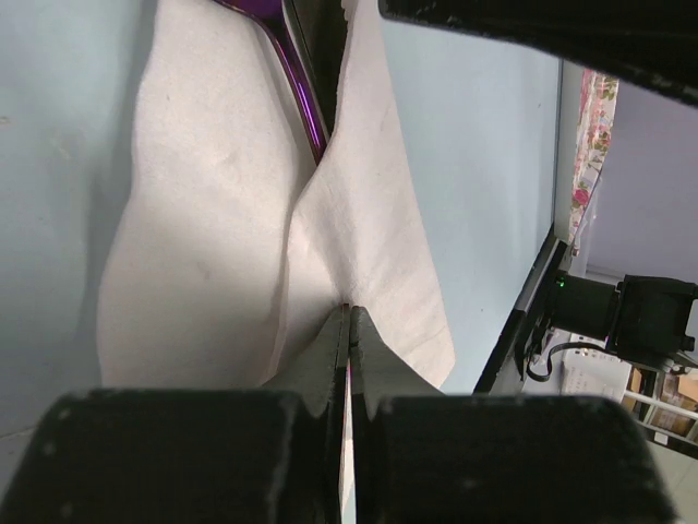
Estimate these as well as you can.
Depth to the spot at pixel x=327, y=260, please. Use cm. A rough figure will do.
About 13 centimetres
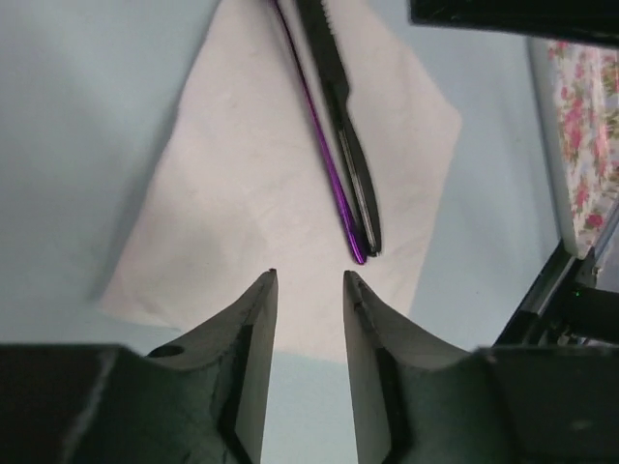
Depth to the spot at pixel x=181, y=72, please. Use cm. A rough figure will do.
About 16 centimetres
